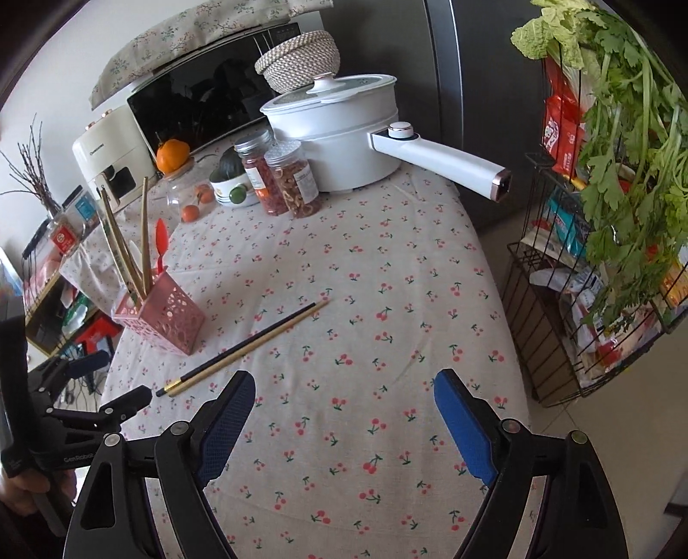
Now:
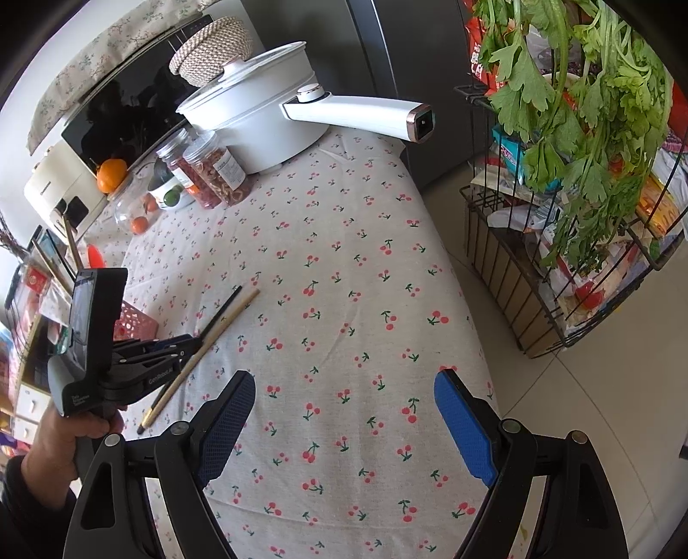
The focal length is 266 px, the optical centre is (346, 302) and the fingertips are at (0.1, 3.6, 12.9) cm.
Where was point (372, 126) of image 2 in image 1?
[457, 178]
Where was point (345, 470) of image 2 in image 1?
[405, 482]
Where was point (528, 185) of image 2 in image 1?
[587, 258]
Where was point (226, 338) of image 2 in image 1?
[289, 346]
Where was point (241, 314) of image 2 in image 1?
[307, 325]
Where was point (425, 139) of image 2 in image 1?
[501, 199]
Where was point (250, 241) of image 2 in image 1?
[320, 257]
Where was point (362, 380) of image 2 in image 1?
[428, 402]
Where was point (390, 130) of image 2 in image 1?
[473, 185]
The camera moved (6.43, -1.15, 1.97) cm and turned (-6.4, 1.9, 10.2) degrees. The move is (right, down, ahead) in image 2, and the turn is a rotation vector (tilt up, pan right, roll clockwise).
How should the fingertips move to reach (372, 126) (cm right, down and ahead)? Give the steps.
In image 1: (457, 178)
Lens distortion: too large to triangulate
Depth by eye ≈ 22.5 cm
Right of the camera ≈ 2.6 cm
Down from the camera ≈ -17.8 cm
From the fingertips = (right, down, depth) − fingertips = (2.6, -17.8, 22.5) − (0.1, 3.6, 12.9) = (2.5, -21.4, 9.6) cm
If I closed now, would that point be between the fingertips? no
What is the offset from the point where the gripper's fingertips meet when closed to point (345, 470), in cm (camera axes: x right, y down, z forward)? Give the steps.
In image 1: (405, 482)
Lens distortion: too large to triangulate
Depth by eye ≈ 16.9 cm
Right of the camera ≈ 0.0 cm
Down from the camera ≈ 12.4 cm
From the fingertips = (right, down, depth) − fingertips = (0.0, 12.4, 16.9) − (0.1, 3.6, 12.9) = (-0.1, 8.8, 4.0) cm
If I closed now, would that point be between the fingertips? no
